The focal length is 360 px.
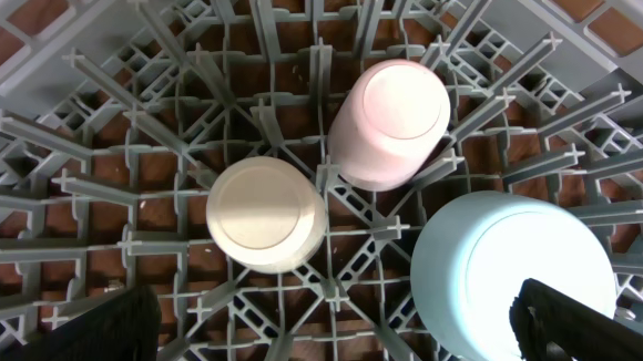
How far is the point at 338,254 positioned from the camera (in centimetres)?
28.8

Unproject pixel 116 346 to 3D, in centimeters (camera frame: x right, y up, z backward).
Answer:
(-4.4, -3.6, -7.8)

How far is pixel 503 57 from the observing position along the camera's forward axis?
31.9cm

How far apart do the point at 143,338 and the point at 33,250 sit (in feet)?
0.640

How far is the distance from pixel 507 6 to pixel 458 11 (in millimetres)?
46

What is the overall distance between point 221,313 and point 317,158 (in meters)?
0.143

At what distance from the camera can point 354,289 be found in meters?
0.283

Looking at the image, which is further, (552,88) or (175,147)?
(552,88)

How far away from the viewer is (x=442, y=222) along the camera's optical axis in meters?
0.226

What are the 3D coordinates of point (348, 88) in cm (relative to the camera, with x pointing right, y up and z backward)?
(2.4, 8.0, -31.1)

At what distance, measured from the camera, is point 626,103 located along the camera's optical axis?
282mm

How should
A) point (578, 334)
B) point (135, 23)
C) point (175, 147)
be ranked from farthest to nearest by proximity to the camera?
point (135, 23), point (175, 147), point (578, 334)

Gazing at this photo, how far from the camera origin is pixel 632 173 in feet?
1.010

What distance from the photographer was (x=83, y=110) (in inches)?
11.68

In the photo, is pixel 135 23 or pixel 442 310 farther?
pixel 135 23

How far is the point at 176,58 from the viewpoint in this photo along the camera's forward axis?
292 millimetres

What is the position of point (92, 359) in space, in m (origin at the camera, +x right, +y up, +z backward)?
(-0.045, -0.035, -0.071)

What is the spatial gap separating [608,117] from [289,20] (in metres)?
0.290

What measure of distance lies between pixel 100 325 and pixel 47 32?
0.271 meters

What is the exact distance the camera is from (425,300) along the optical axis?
22.6 centimetres

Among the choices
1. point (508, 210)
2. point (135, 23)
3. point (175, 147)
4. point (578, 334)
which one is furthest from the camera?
point (135, 23)

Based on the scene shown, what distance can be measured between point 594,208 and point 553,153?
6.2 centimetres

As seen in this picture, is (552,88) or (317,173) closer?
(317,173)
